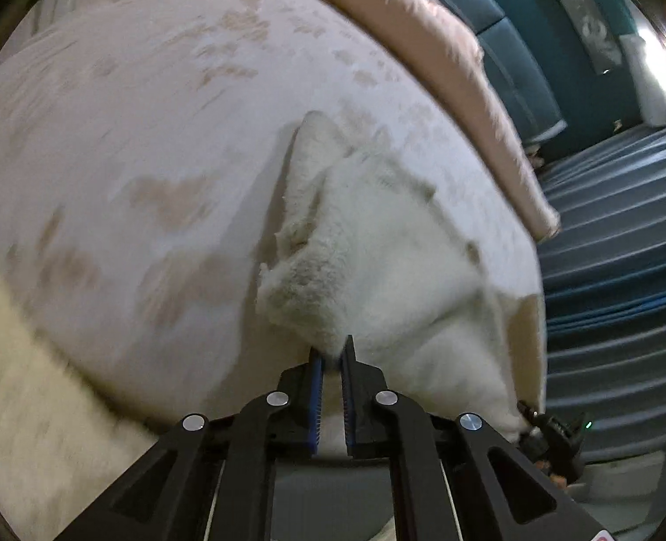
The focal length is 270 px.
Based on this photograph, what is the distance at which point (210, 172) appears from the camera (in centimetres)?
19.2

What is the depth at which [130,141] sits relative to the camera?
149 millimetres

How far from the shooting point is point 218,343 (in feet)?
0.545

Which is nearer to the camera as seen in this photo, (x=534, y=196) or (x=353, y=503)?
(x=353, y=503)

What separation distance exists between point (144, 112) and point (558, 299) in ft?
6.256

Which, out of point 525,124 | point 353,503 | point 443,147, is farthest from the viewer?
point 525,124

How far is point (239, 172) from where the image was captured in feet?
0.686

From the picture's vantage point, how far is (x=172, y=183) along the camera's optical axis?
0.554ft

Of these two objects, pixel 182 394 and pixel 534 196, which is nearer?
pixel 182 394

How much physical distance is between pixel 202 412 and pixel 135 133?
214 millimetres

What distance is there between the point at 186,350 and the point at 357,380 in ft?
0.403

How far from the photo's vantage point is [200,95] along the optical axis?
0.198 meters

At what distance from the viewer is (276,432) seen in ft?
0.207

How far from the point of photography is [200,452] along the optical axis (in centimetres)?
5.0

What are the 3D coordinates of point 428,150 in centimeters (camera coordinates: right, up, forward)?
(19.3, 24.4, 48.9)

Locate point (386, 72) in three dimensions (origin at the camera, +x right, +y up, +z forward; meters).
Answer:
(0.125, 0.468, 0.508)

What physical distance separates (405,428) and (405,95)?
2.176ft

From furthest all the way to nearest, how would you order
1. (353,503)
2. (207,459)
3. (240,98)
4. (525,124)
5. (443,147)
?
(525,124) → (443,147) → (240,98) → (353,503) → (207,459)

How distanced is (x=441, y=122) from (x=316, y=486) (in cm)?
81.9

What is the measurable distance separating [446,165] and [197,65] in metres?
0.517

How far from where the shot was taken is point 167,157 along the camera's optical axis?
169mm

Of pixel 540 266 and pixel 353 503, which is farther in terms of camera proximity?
pixel 540 266

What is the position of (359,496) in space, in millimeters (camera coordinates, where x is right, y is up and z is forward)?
(25, -216, 192)
